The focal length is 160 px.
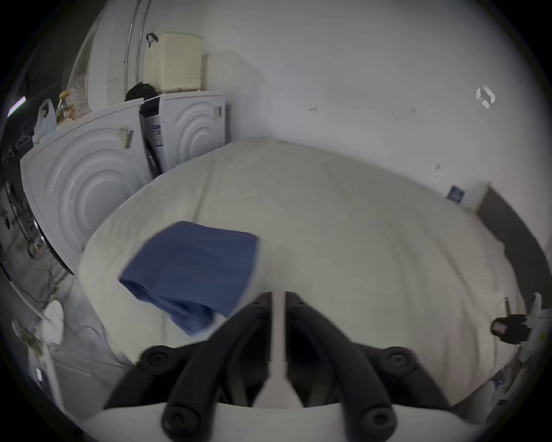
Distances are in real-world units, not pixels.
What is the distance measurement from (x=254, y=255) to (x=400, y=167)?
1.161m

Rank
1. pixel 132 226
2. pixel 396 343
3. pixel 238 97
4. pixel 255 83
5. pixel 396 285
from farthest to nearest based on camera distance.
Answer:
pixel 238 97, pixel 255 83, pixel 132 226, pixel 396 285, pixel 396 343

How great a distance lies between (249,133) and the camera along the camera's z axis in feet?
3.734

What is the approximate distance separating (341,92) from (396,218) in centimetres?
85.1

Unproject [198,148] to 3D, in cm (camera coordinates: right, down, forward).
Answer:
(-47.7, -44.8, 86.7)

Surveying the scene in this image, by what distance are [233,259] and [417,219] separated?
71.3cm

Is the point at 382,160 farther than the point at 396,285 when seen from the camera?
Yes

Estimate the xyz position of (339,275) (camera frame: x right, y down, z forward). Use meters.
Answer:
(0.126, 0.108, 0.300)

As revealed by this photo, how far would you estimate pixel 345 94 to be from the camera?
77.0 centimetres

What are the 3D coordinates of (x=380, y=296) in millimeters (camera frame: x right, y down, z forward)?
(208, 151, 265)

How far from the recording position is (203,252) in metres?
0.268

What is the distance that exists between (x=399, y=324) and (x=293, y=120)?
3.886ft

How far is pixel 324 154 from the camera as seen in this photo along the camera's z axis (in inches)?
37.52

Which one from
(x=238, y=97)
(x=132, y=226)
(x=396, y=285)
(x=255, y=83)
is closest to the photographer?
(x=396, y=285)

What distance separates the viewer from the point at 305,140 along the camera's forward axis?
104.1 centimetres

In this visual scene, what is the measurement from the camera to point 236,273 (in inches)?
10.00

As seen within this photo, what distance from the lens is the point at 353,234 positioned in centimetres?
39.5

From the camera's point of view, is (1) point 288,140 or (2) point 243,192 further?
(1) point 288,140

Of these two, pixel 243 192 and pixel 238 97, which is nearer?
pixel 243 192

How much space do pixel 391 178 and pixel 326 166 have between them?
512mm

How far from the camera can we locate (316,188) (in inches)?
22.05

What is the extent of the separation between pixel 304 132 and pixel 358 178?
1.759ft

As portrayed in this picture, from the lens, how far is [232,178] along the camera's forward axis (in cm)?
54.4
